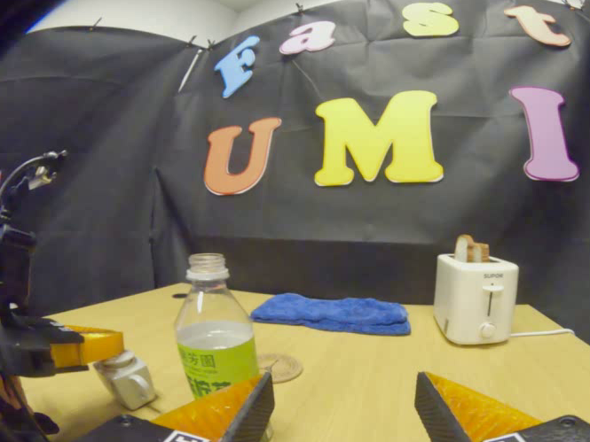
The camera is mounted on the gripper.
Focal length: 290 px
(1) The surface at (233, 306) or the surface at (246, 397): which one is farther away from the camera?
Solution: the surface at (233, 306)
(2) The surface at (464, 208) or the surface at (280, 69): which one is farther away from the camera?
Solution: the surface at (280, 69)
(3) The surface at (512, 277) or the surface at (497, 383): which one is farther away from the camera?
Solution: the surface at (512, 277)
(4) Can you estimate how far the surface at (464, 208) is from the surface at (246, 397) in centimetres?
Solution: 64.6 centimetres
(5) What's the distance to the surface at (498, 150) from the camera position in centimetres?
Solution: 53.4 centimetres
